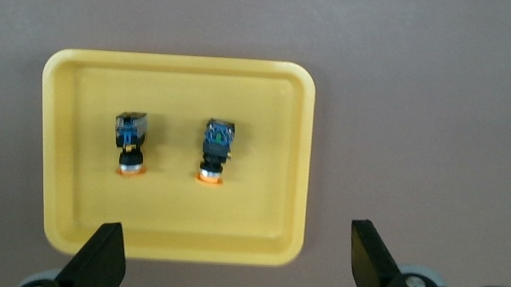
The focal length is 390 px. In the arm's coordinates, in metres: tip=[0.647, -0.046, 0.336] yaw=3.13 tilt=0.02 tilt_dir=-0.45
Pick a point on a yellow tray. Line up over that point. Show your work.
Yellow tray: at (248, 219)
Where the gripper would land: (257, 104)
Offset right in the picture: about -0.015 m
Offset up in the picture: about -0.157 m
Picture right, in the arm's axes = (cos(yaw), sin(yaw)) = (cos(3.13), sin(3.13)) = (-1.000, 0.012)
Picture up, in the arm's axes = (-sin(yaw), cos(yaw)) = (-0.012, -1.000)
Move = offset right * picture right + offset up * picture up = -0.015 * (-1.000, 0.012) + (-0.157) * (-0.012, -1.000) = (0.017, 0.157) m
Target = tip + move = (0.647, -0.046) + (0.017, 0.157) = (0.664, 0.111) m
Length of the move = sqrt(0.017^2 + 0.157^2) = 0.158 m
Lined up to begin with (within 0.02 m)? 0.158 >= 0.02, so no
